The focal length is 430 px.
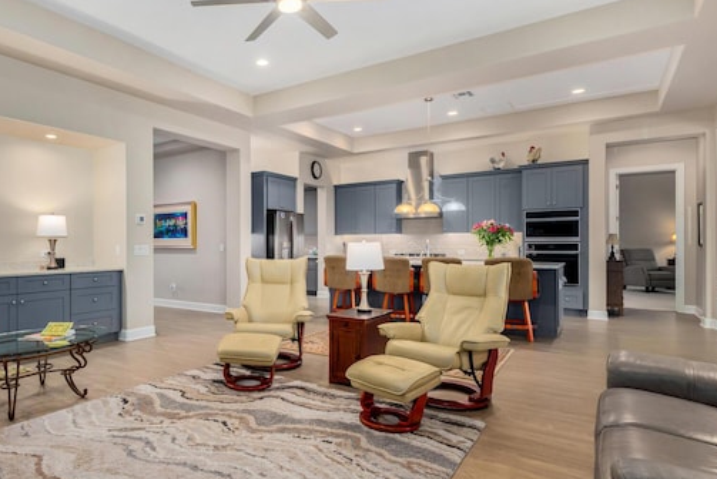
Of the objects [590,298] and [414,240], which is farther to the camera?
[414,240]

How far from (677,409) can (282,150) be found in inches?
300

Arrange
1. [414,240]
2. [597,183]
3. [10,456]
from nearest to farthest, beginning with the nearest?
[10,456] < [597,183] < [414,240]

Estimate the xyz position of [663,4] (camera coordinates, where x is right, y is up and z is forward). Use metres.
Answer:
(2.44, 1.89, 3.72)

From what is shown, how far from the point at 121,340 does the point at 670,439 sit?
17.6 ft

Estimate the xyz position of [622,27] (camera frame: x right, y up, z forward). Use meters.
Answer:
(2.21, 1.79, 3.87)

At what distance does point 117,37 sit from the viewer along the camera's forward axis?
4184 millimetres

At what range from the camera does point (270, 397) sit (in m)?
3.23

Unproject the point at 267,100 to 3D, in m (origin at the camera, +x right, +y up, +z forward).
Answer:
(-1.26, 1.90, 5.87)

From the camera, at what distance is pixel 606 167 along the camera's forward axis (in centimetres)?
732

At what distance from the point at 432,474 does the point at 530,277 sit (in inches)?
137

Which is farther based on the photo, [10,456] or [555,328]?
[555,328]

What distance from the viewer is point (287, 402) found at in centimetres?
312

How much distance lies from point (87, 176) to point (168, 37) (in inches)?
89.4

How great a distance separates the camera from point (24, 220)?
4.71 metres

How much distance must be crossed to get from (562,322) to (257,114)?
518 cm

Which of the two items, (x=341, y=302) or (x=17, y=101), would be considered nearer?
(x=17, y=101)

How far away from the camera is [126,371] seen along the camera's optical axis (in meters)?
3.86

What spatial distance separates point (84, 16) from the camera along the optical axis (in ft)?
12.3

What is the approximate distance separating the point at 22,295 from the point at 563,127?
785 cm

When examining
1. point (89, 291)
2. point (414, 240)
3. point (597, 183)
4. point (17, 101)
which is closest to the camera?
point (17, 101)

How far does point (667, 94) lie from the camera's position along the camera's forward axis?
5.66 metres

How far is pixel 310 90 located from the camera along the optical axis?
5496 millimetres
